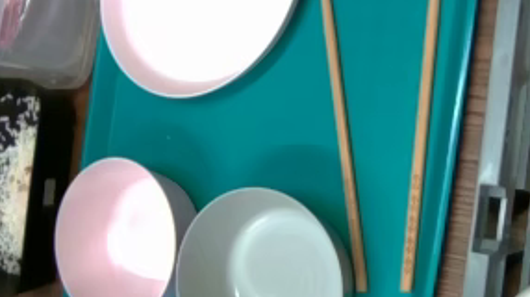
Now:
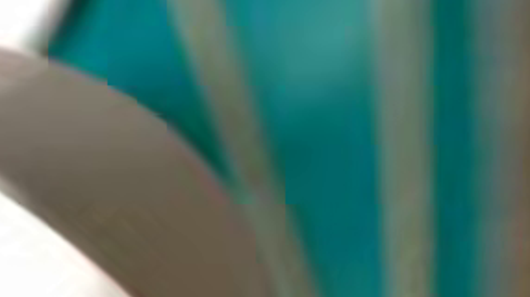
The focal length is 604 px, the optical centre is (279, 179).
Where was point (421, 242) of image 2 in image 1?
[420, 192]
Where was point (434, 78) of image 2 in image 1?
[438, 109]
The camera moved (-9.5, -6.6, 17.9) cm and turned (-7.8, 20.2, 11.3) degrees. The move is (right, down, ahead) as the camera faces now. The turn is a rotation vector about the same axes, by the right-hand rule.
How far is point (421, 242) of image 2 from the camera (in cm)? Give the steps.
Same point in image 1: (420, 192)
Lens distortion: small
With the camera's turn undone = (420, 192) rotated by (7.8, -20.2, -11.3) degrees = (197, 103)
Disparity in x = 197 - 421 = -224 px
Pixels from centre = 197 - 279 = -82 px
Depth = (focal length * move right - pixels from centre * move ahead) / disparity = (604 * (-9.5) - (-82) * 17.9) / (-224) = (-5738 - (-1467.8)) / (-224) = -4270.2 / (-224) = 19.1 cm
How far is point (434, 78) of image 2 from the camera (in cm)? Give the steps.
Same point in image 1: (438, 109)
Lens distortion: small
With the camera's turn undone = (438, 109) rotated by (7.8, -20.2, -11.3) degrees = (199, 17)
Disparity in x = 199 - 434 = -235 px
Pixels from centre = 199 - 279 = -80 px
Depth = (focal length * move right - pixels from centre * move ahead) / disparity = (604 * (-9.5) - (-80) * 17.9) / (-235) = (-5738 - (-1432)) / (-235) = -4306 / (-235) = 18.3 cm
